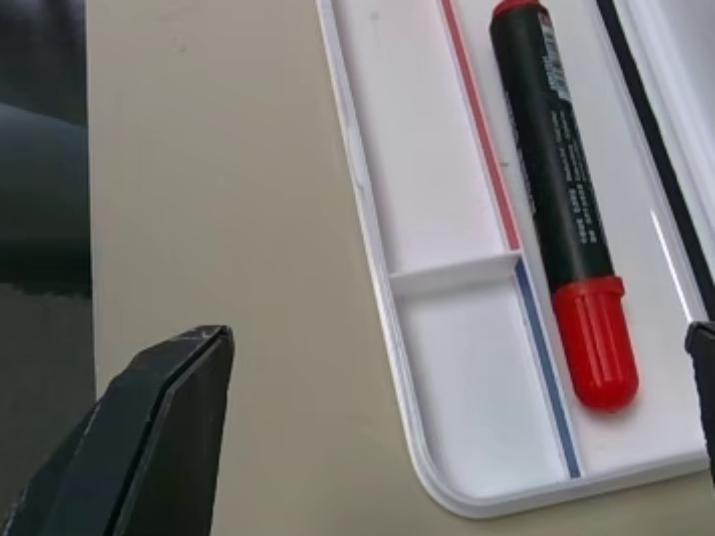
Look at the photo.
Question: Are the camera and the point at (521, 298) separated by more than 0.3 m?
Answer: No.

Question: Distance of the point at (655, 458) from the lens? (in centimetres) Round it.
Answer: Approx. 19 cm.

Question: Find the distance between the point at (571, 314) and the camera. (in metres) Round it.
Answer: Approx. 0.20 m.

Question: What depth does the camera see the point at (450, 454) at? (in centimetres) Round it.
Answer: Approx. 20 cm.

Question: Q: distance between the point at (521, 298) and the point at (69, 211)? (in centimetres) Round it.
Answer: Approx. 31 cm.

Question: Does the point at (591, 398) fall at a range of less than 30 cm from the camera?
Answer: Yes.

